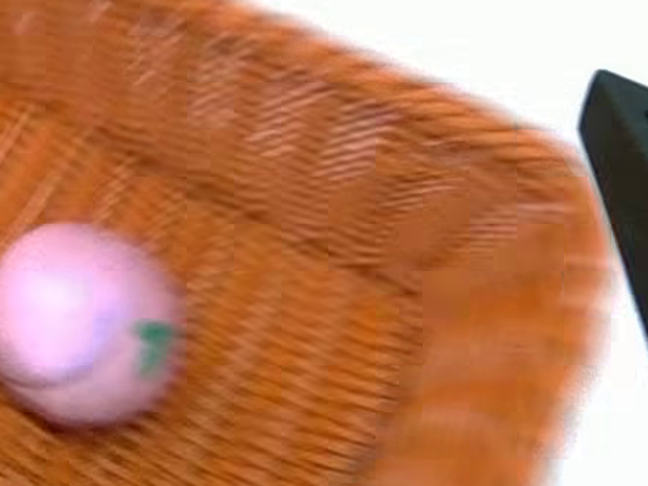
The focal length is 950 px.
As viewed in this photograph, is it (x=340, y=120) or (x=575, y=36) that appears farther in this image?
(x=575, y=36)

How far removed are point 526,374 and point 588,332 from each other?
0.75 inches

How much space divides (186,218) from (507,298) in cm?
11.3

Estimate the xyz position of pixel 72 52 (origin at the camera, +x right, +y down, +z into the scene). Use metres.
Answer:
(-0.084, -0.064, 0.308)

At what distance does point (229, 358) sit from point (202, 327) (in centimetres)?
1.4

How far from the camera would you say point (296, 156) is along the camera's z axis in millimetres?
302

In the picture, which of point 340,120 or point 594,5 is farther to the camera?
point 594,5

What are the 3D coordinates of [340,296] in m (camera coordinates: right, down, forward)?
(0.004, 0.017, 0.327)

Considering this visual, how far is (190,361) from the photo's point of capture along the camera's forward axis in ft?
1.03

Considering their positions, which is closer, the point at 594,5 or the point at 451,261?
the point at 451,261

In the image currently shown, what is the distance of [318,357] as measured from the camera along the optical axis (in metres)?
0.32

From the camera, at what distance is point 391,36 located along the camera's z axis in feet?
1.20

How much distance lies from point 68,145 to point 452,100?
5.63 inches

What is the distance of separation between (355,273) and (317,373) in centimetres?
3.7

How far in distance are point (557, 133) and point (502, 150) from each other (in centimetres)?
9.6

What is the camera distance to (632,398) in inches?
13.01

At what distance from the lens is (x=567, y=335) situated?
10.00 inches

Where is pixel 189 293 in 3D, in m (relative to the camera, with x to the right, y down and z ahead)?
(-0.046, 0.017, 0.322)

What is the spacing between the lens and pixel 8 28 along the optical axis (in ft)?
1.02

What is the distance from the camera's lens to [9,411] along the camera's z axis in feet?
0.99

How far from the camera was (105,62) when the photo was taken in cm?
30.5
